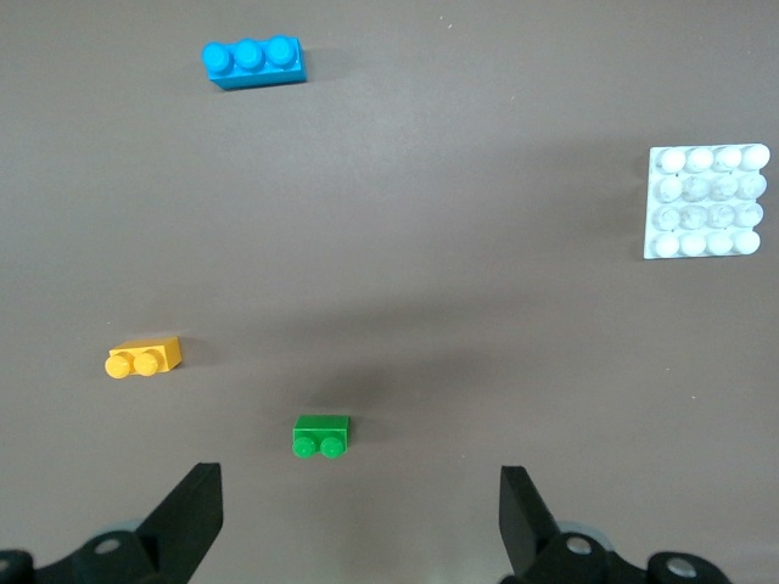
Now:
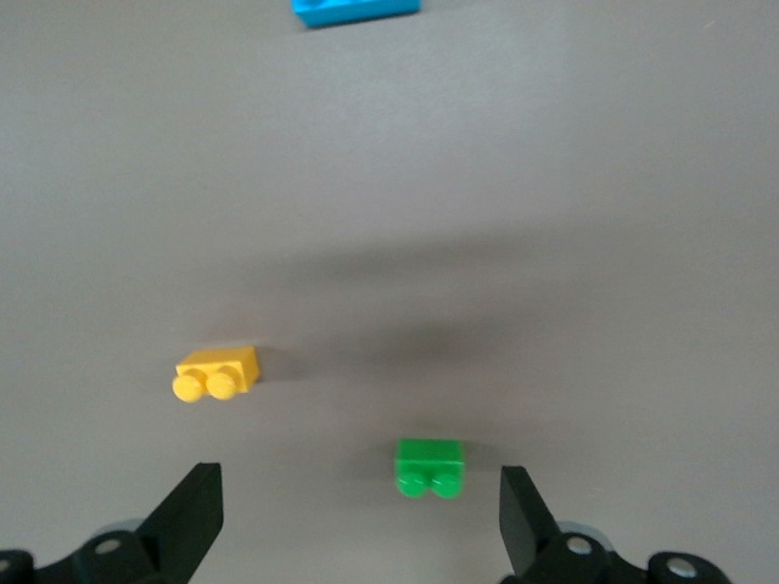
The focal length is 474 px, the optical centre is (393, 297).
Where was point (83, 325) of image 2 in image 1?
[31, 319]
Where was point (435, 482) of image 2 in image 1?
[323, 446]
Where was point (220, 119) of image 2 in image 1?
[154, 155]
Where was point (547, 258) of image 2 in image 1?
[409, 265]
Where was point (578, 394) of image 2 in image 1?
[441, 375]
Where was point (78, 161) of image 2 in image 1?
[35, 184]
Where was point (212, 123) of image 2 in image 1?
[147, 158]
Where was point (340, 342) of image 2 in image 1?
[248, 332]
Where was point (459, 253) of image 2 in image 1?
[341, 261]
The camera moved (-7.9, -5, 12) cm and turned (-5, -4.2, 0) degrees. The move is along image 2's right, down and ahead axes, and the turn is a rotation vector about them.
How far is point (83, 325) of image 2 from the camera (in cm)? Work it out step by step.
Match in image 1: (31, 319)
Lens distortion: small
Corrected for the turn = (31, 319) rotated by (5, 4.2, 0) degrees = (83, 278)
Parallax in y = 278 - 325 = -47 px
Pixels from centre = 278 - 297 = -19 px
Depth = (focal length · move down - pixels from centre · move ahead) / parallax = (474 · (-5) - (-19) · 12) / (-47) = (-2370 - (-228)) / (-47) = -2142 / (-47) = 45.6 cm
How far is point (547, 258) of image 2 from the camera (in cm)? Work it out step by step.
Match in image 1: (409, 265)
Lens distortion: small
Corrected for the turn = (409, 265) rotated by (5, 4.2, 0) degrees = (444, 223)
Parallax in x = 444 - 547 = -103 px
Pixels from centre = 444 - 393 = 51 px
Depth = (focal length · move right - pixels from centre · move ahead) / parallax = (474 · (-7.9) - 51 · 12) / (-103) = (-3744.6 - 612) / (-103) = -4356.6 / (-103) = 42.3 cm
